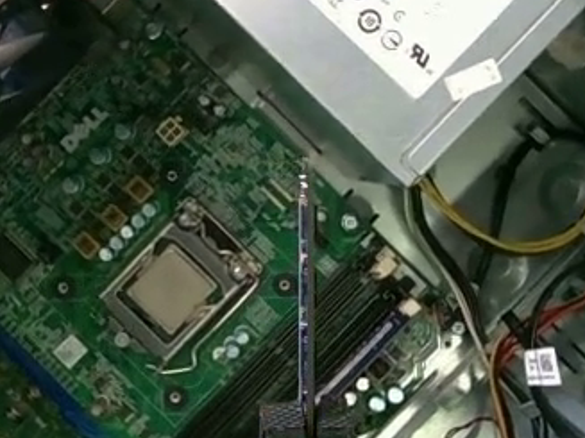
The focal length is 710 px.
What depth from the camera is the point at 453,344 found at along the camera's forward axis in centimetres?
35.0

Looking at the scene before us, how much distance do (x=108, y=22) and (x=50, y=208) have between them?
0.09 meters

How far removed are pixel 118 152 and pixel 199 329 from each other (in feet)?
0.30

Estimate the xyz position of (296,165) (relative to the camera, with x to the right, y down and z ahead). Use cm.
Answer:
(0.1, -2.6, 34.0)

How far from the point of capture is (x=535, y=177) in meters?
0.35

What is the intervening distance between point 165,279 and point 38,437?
0.280ft

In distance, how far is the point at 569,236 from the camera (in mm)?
307

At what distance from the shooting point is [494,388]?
329mm

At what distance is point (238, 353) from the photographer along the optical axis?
339 mm

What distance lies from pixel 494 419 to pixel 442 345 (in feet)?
0.13

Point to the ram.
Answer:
(305,292)

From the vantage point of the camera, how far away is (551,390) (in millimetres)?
274

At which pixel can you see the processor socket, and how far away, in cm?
(165, 292), 33.5 cm

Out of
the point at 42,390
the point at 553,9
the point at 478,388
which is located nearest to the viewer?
the point at 553,9

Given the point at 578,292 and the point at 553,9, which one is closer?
the point at 553,9

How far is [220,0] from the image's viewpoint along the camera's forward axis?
196mm

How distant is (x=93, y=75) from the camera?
33.3 cm

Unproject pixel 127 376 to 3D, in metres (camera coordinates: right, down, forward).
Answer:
(-0.079, 0.075, 0.344)

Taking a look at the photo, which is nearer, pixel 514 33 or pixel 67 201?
pixel 514 33
